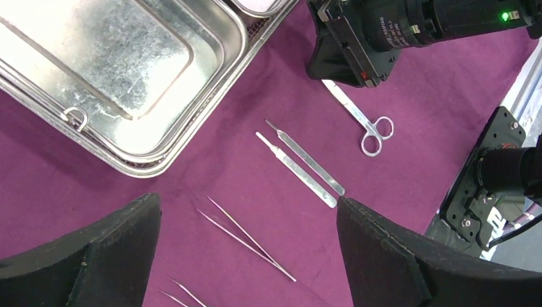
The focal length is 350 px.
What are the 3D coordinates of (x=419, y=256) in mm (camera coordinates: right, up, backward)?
(34, -24, -82)

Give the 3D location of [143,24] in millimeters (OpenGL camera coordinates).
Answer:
(-118, 119, -318)

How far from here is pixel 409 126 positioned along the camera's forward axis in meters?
0.45

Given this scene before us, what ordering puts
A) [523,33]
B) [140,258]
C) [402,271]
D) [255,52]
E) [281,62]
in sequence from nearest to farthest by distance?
[402,271], [140,258], [255,52], [281,62], [523,33]

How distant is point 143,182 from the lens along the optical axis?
1.030 feet

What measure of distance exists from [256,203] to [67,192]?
0.577 feet

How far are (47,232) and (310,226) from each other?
0.831ft

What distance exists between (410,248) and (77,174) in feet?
0.94

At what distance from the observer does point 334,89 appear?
406 mm

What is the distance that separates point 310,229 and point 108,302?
0.31 m

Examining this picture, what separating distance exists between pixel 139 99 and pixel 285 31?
0.574ft

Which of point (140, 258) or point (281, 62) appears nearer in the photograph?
point (140, 258)

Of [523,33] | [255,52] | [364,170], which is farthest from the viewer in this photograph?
[523,33]

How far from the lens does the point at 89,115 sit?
0.969 ft

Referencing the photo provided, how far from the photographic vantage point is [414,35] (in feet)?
0.87

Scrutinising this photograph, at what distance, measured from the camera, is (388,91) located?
1.449 ft

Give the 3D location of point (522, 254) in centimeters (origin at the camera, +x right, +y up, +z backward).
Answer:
(37.5, -15.1, -53.3)

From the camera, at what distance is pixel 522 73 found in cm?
55.2

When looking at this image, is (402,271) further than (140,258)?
No

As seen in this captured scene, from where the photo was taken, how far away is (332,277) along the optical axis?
39.1cm

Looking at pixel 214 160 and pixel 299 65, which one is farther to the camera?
pixel 299 65

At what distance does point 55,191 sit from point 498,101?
58.0 centimetres

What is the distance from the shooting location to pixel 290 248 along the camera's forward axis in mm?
372
